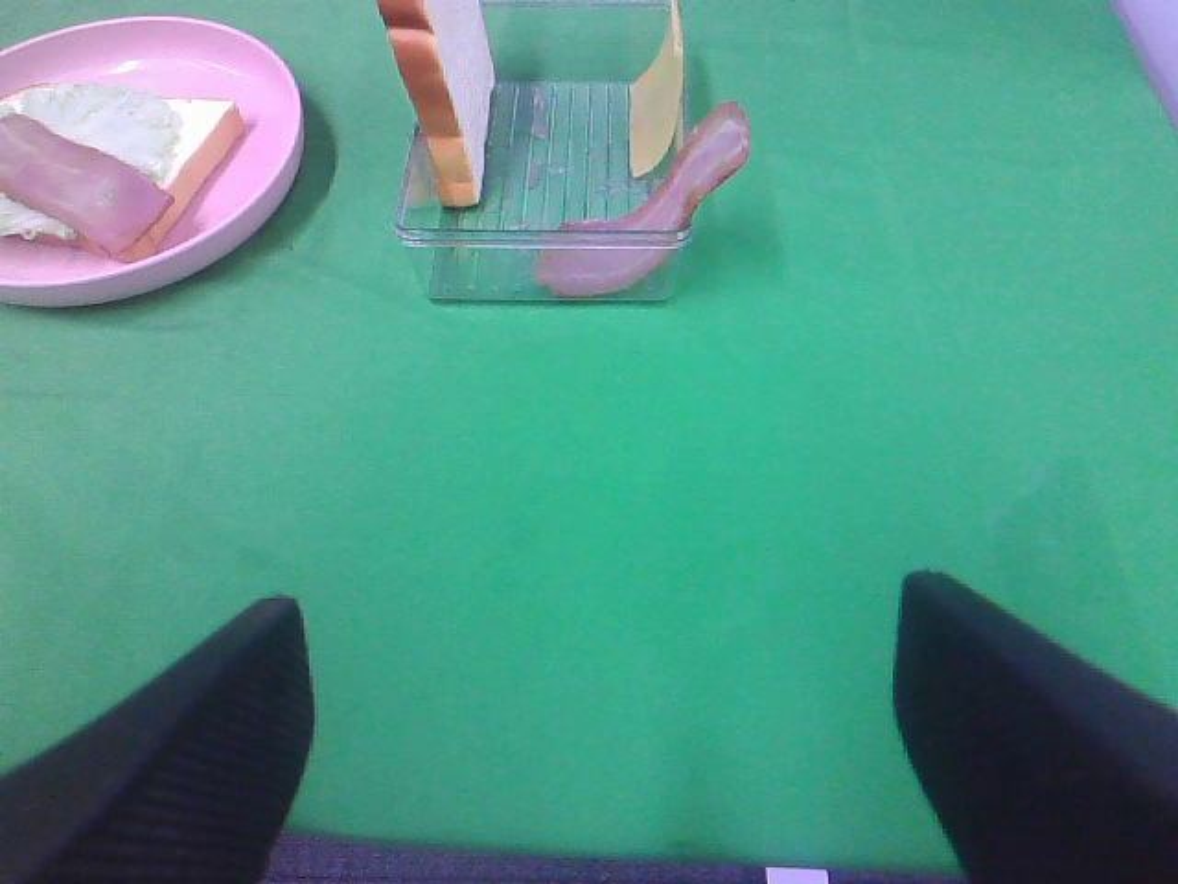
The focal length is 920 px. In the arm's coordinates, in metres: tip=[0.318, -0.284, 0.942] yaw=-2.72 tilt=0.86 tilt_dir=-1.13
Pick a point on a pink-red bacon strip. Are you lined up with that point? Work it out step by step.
Pink-red bacon strip: at (59, 175)
Where the gripper would land if lowered vertically: (590, 810)
Offset right in the picture ~ -0.246 m
Offset up in the picture ~ 0.279 m
Picture right, in the arm's axes = (cos(yaw), sin(yaw)) = (cos(-2.72), sin(-2.72)) = (-0.912, -0.409)
Picture up, in the arm's axes = (-sin(yaw), cos(yaw)) = (0.409, -0.912)
Move = offset right * picture right + offset up * picture up = -0.246 * (-0.912, -0.409) + 0.279 * (0.409, -0.912) = (0.338, -0.154) m
Target = tip + move = (0.318, -0.284) + (0.338, -0.154) = (0.656, -0.438) m
Length of the move = sqrt(0.338**2 + (-0.154)**2) = 0.371 m
Lined up (within 0.02 m)? 0.371 >= 0.02, so no
